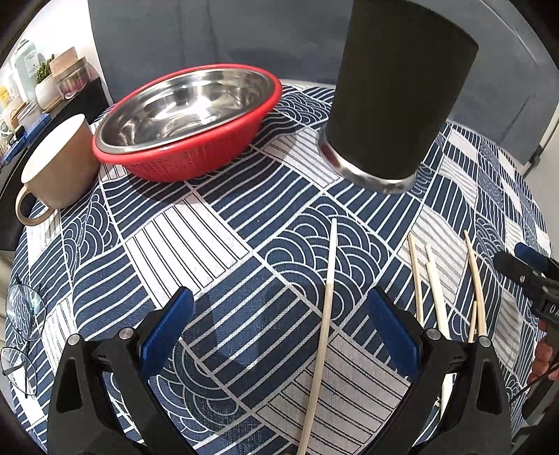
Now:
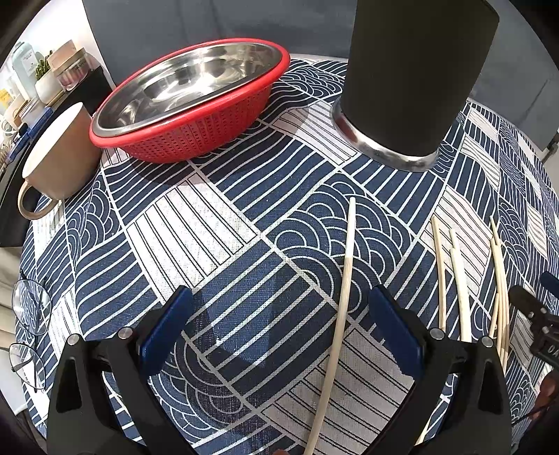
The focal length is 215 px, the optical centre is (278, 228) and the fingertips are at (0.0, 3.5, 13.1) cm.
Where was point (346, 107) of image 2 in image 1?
[331, 134]
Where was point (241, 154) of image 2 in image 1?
[235, 177]
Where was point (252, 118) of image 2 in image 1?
[245, 144]
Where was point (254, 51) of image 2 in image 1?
[249, 78]
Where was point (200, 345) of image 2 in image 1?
[197, 351]
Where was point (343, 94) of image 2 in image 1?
[329, 121]
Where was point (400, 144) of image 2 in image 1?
[379, 168]
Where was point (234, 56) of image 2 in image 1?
[230, 82]
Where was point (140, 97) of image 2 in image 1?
[140, 115]
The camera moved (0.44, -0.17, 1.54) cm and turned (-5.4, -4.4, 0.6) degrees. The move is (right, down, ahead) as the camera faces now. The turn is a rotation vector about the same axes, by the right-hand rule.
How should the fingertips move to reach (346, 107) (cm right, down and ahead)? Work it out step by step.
Same point in image 1: (331, 134)
Lens distortion: too large to triangulate
Depth by eye ≈ 15.7 cm
Right of the camera ≈ 5.8 cm
Down from the camera ≈ -10.4 cm
From the fingertips = (right, down, depth) - fingertips = (5.8, -10.4, 15.7) - (0.0, 3.5, 13.1) = (5.8, -13.9, 2.6) cm
Would the fingertips close on that exact spot? no
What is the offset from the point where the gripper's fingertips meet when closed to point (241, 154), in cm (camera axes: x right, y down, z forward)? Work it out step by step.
Same point in image 1: (235, 177)
Lens distortion: small
With the camera's turn undone = (235, 177) rotated by (5.4, 4.4, -0.6) degrees = (250, 156)
Disparity in x = 250 - 241 = 9 px, too small to triangulate
Depth by eye ≈ 15.9 cm
Right of the camera ≈ -2.9 cm
Down from the camera ≈ -5.8 cm
From the fingertips = (right, down, depth) - fingertips = (-2.9, -5.8, 15.9) - (0.0, 3.5, 13.1) = (-2.9, -9.3, 2.8) cm
Would the fingertips close on that exact spot? no
